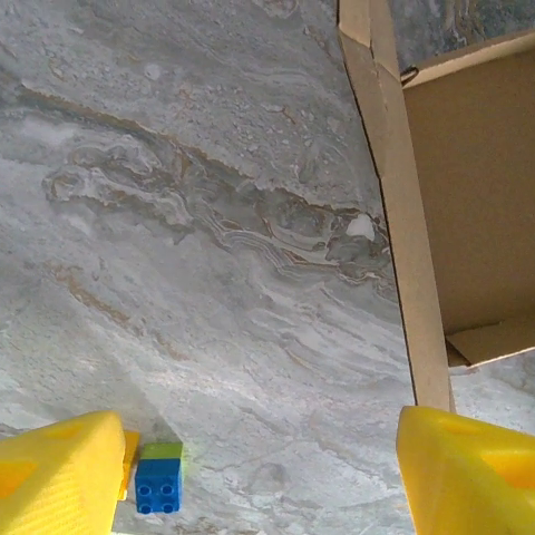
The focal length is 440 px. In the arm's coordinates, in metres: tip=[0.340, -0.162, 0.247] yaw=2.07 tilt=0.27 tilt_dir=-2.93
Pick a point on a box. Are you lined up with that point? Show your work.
Box: at (498, 201)
Going straight down, the gripper lands at: (233, 257)
Offset right in the picture ≈ 0.196 m
Offset up in the picture ≈ 0.039 m
Picture right, in the arm's axes = (cos(yaw), sin(yaw)) = (cos(2.07), sin(2.07)) = (-0.479, 0.878)
Picture up, in the arm's axes = (-sin(yaw), cos(yaw)) = (-0.878, -0.479)
Move = offset right × picture right + offset up × picture up = 0.196 × (-0.479, 0.878) + 0.039 × (-0.878, -0.479) = (-0.128, 0.153) m
Goal = tip + move = (0.340, -0.162) + (-0.128, 0.153) = (0.212, -0.009) m
Distance to move = √((-0.128)² + 0.153²) = 0.199 m
Lined up (within 0.02 m)? 0.199 ≥ 0.02, so no
